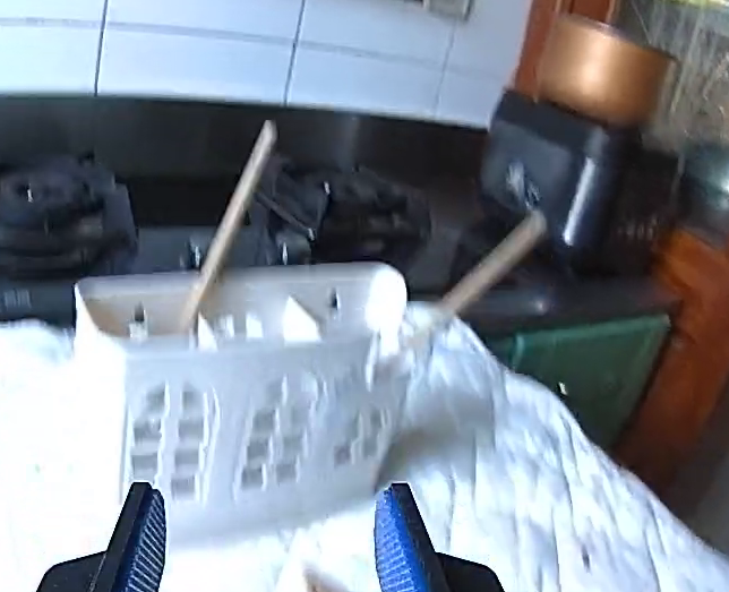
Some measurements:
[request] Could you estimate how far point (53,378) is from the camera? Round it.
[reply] 48 cm
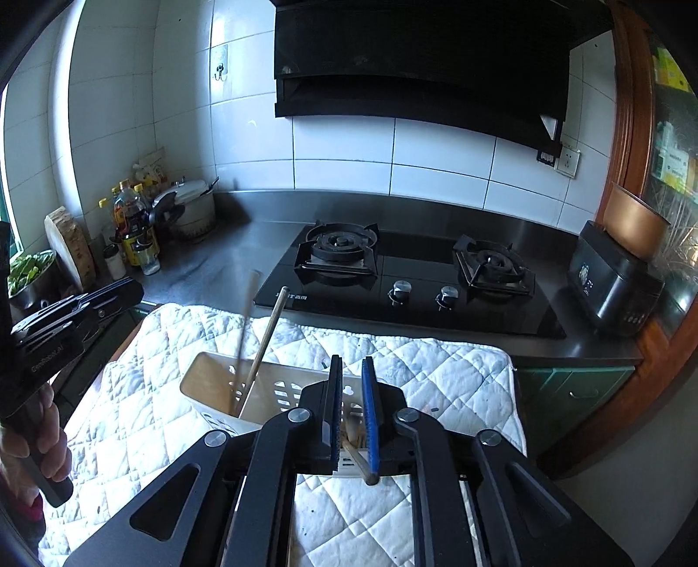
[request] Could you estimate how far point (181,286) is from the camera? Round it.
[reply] 62 cm
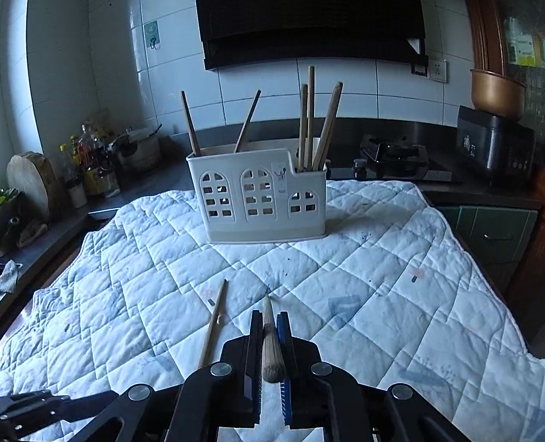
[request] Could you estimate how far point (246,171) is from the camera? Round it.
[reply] 35 cm
